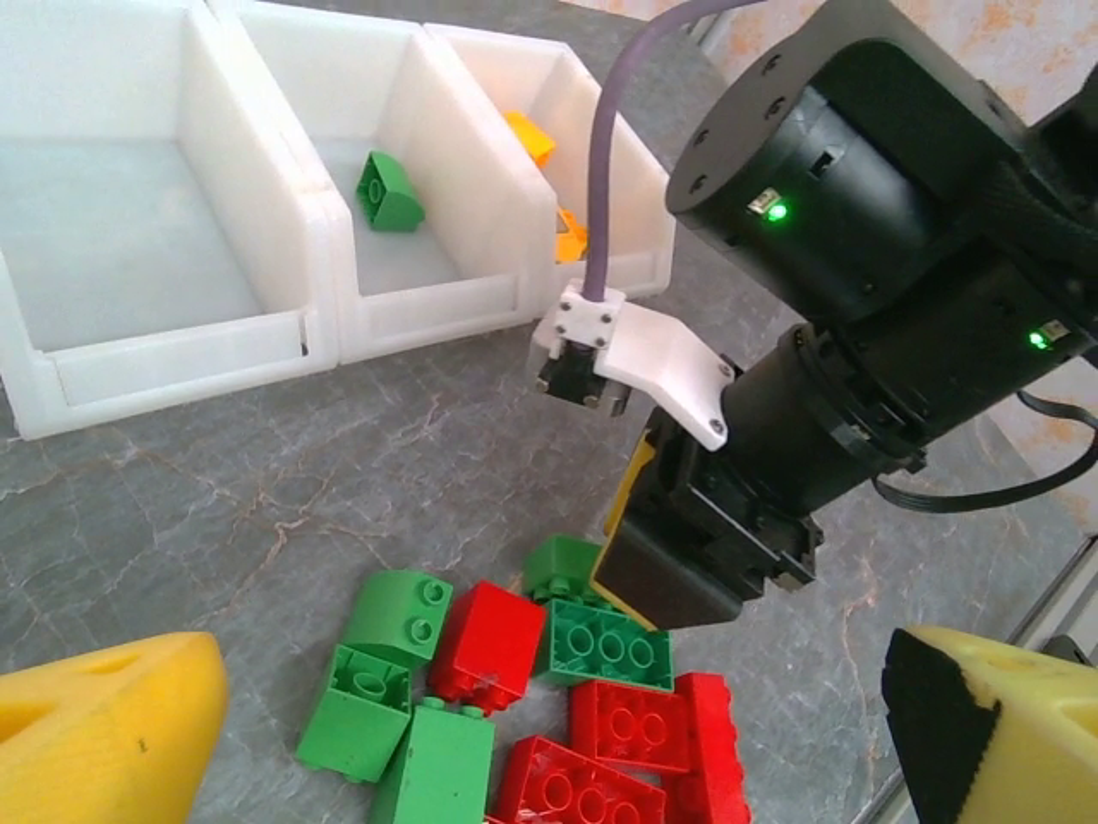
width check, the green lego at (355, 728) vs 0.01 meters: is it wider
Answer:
Yes
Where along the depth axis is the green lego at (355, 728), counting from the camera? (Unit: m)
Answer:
About 0.234 meters
